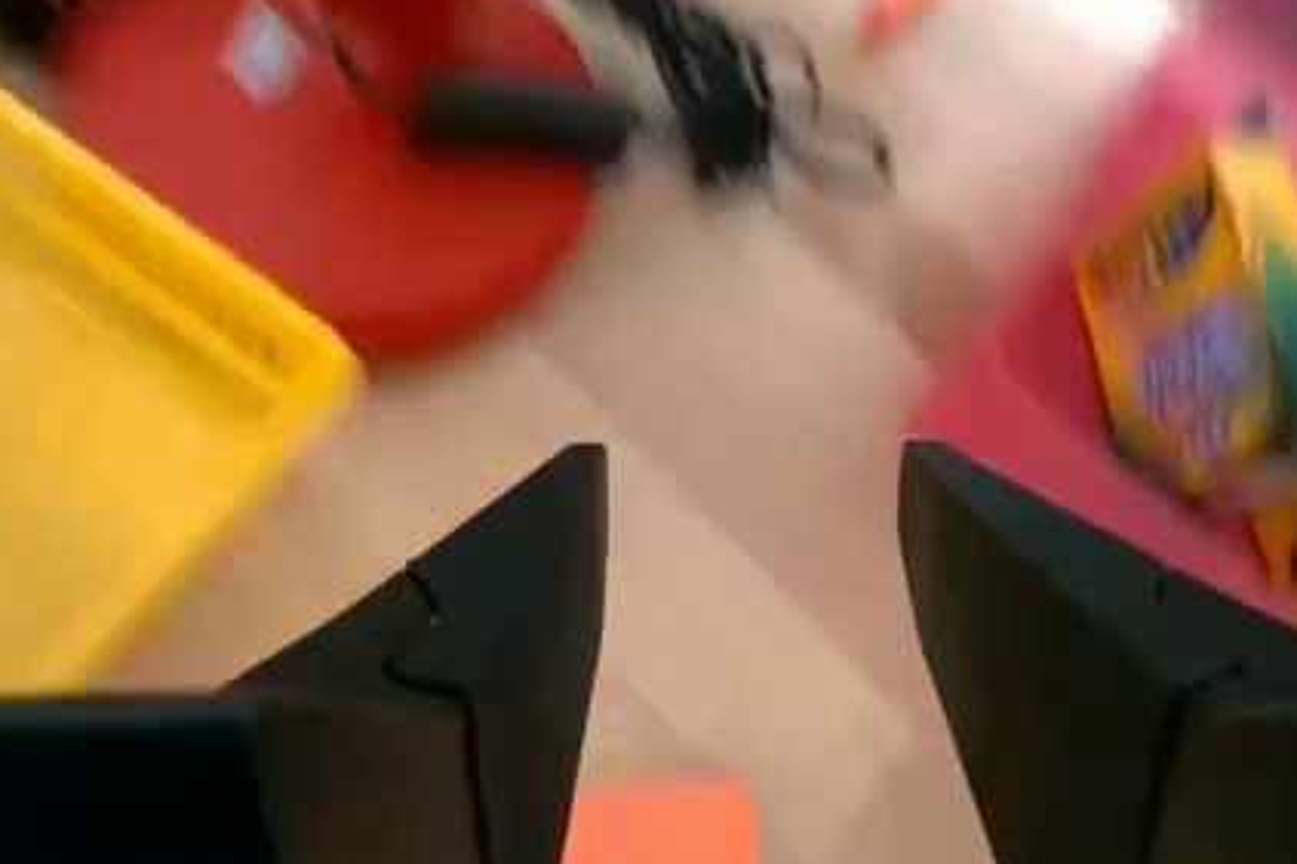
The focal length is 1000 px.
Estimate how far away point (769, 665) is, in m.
0.26
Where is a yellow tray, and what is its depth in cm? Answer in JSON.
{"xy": [16, 385], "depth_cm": 23.5}
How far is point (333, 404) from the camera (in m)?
0.20
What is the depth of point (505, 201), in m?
0.27
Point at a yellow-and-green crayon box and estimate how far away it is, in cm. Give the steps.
Pixel: (1172, 272)
Edges: (1168, 183), (1254, 462)
Size in pixels = √((1254 - 1168)² + (462 - 183)²) = 292 px
Physical size ≈ 8.2 cm
Depth = focal length · physical size / size in pixels = 1000 · 8.2 / 292 = 28.1 cm
